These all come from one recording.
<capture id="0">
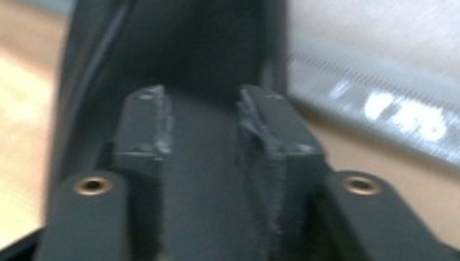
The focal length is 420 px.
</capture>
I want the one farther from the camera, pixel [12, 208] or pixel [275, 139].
pixel [12, 208]

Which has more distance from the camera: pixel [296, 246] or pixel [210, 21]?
pixel [210, 21]

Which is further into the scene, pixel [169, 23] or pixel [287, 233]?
pixel [169, 23]

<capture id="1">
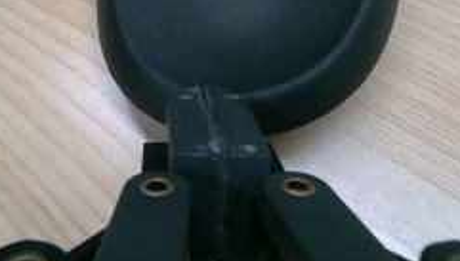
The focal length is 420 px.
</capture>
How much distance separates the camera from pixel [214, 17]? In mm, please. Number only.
106

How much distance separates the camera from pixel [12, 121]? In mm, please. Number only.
132

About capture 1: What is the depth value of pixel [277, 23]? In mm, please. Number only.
102

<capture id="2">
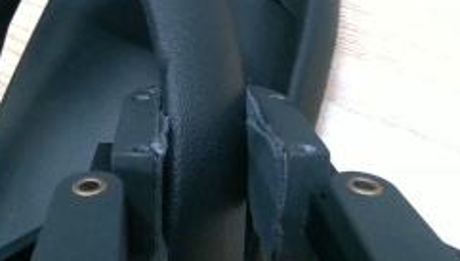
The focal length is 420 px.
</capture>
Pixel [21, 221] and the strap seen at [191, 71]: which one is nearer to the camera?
strap seen at [191, 71]

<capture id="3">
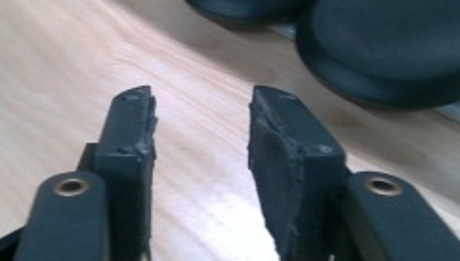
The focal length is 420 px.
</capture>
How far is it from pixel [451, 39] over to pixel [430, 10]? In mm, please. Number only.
19

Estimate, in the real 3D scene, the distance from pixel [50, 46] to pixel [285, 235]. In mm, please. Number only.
236

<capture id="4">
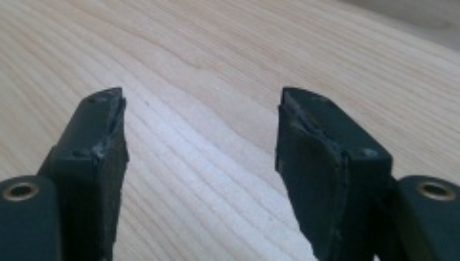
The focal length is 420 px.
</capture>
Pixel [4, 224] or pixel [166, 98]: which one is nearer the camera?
pixel [4, 224]

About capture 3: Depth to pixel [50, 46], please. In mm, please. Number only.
264

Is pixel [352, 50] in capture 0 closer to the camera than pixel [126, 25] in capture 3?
Yes.

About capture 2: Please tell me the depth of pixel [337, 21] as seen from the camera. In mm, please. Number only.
148

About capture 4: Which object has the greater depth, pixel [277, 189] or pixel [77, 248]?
pixel [277, 189]

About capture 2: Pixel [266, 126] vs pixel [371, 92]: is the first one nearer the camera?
Yes.

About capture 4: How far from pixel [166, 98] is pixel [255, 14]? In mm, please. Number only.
72

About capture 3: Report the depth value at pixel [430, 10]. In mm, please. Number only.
204

